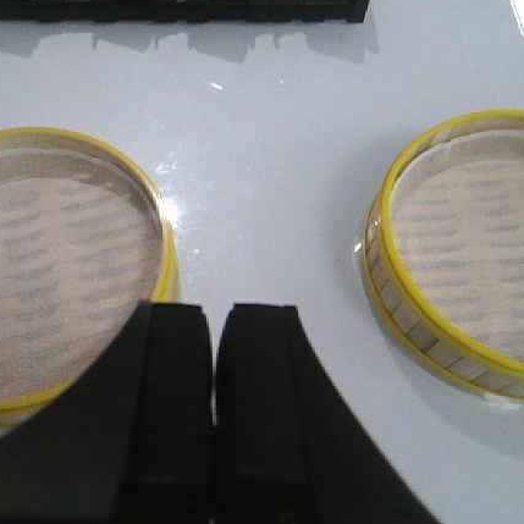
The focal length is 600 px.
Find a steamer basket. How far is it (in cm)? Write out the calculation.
Location: (486, 258)
Endpoints: (484, 111), (484, 392)
Size in pixels = 392 − 111 = 281 px
True size ≈ 21.5 cm
Distance from the camera = focal length × true size / size in pixels = 600 × 21.5 / 281 = 45.9 cm
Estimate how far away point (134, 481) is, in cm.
7.2
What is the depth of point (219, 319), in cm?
46.9
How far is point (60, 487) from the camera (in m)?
0.065
